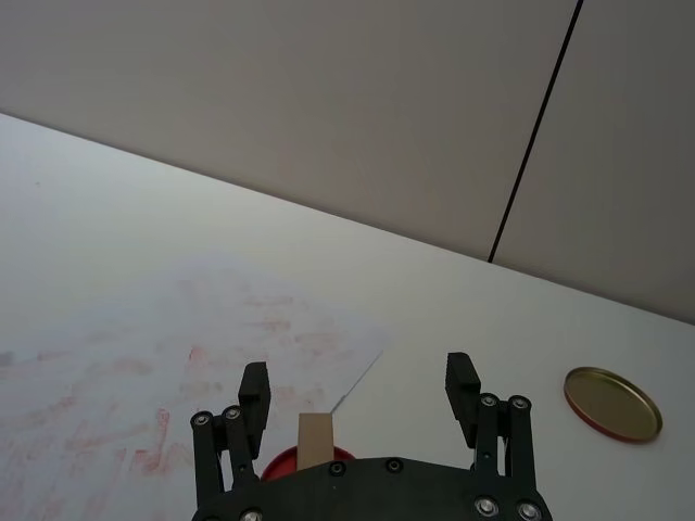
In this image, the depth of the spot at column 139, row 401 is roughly 0.281 metres.
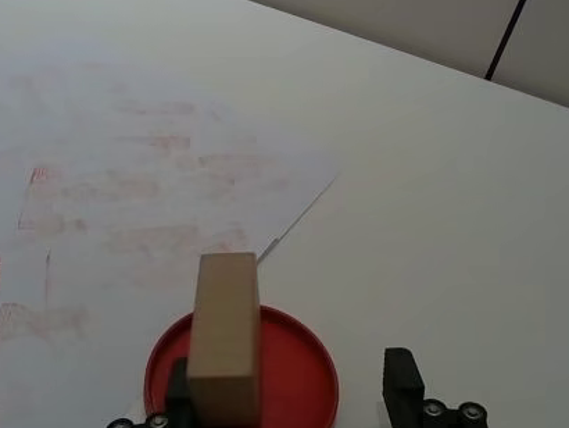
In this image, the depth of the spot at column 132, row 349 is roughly 0.204 metres.
